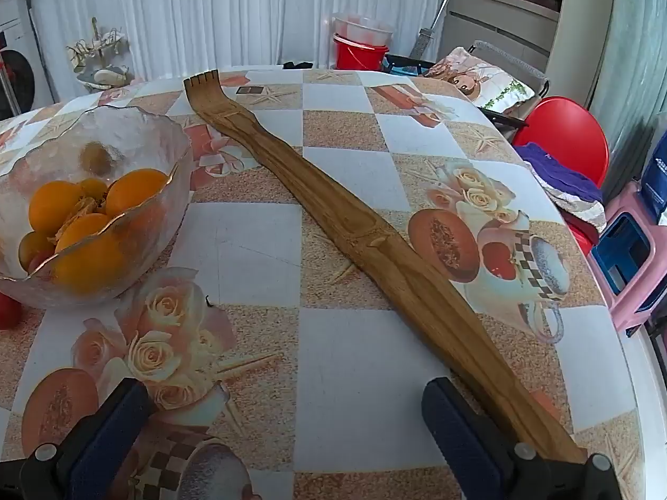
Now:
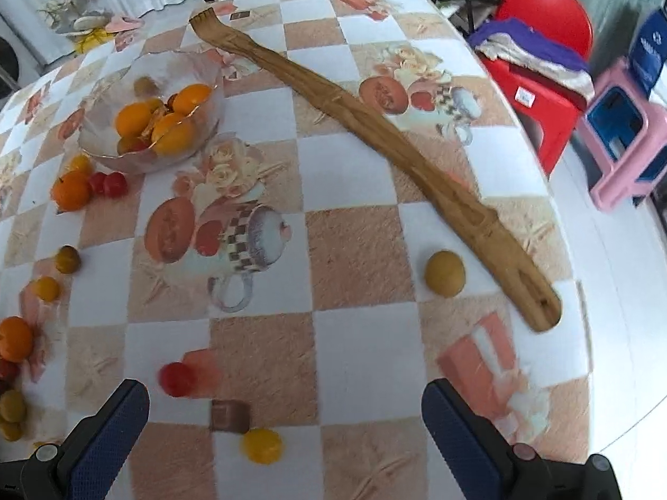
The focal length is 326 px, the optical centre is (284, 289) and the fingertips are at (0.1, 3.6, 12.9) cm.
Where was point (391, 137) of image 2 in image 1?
[463, 330]
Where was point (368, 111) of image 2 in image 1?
[430, 276]
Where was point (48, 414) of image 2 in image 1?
out of view
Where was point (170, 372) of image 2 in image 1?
out of view
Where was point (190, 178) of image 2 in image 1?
[105, 340]
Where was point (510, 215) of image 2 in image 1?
[599, 454]
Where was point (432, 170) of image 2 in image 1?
[522, 397]
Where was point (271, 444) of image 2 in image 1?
out of view
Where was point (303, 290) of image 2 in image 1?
out of view
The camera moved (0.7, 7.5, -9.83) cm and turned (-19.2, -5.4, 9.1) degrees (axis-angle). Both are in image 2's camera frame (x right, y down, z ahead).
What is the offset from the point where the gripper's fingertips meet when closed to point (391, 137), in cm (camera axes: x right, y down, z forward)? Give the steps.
Match in image 1: (463, 330)
Lens distortion: large, but it mostly cancels out here
Without the rotation = (463, 330) rotated by (19.2, 5.4, -9.1) degrees = (507, 184)
Parallax in x = 507 - 391 = 116 px
Pixels from centre = 507 - 284 = 223 px
Depth = (focal length * move right - pixels from centre * move ahead) / parallax = (326 * 0.7 - 223 * (-9.83)) / 116 = (228.2 - (-2192.09)) / 116 = 2420.29 / 116 = 20.9 cm
Right of the camera ≈ 7.8 cm
Down from the camera ≈ -11.0 cm
From the fingertips = (right, down, depth) - fingertips = (7.8, -11.0, 20.9) - (0.1, 3.6, 12.9) = (7.7, -14.6, 8.0) cm
Would the fingertips close on that exact spot? no
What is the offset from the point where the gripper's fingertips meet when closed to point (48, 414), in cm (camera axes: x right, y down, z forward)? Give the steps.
Match in image 1: out of view, so can't triangulate
Estimated depth ≈ 19.9 cm
Right of the camera ≈ -19.1 cm
Down from the camera ≈ 10.1 cm
From the fingertips = (right, down, depth) - fingertips = (-19.1, 10.1, 19.9) - (0.1, 3.6, 12.9) = (-19.2, 6.5, 7.0) cm
Would the fingertips close on that exact spot? no
